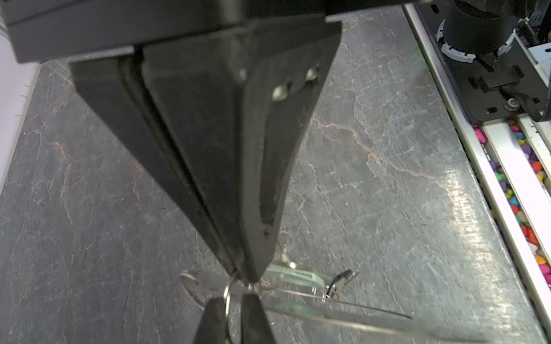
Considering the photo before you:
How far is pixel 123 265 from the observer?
379mm

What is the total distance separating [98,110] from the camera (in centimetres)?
6.6

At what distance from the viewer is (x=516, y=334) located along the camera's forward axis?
287 mm

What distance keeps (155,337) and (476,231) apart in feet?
1.129

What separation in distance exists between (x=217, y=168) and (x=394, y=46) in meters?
0.403

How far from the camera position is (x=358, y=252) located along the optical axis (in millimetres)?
329

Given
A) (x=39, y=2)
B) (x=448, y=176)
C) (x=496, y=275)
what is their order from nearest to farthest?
1. (x=39, y=2)
2. (x=496, y=275)
3. (x=448, y=176)

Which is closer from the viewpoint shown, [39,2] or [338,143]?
[39,2]

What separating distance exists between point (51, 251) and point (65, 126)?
0.219 meters

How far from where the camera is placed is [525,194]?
0.322 metres

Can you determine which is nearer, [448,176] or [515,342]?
[515,342]

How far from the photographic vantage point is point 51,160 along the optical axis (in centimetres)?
47.6

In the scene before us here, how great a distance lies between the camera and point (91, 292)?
376 millimetres

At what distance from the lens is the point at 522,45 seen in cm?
36.6

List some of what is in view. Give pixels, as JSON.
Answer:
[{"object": "keys", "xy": [197, 283]}, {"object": "keyring", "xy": [227, 299]}]

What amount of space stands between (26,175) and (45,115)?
120mm

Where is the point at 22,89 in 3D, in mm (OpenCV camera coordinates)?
(-561, -170, 573)

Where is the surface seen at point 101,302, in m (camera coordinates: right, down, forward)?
(-0.224, 0.156, 0.368)
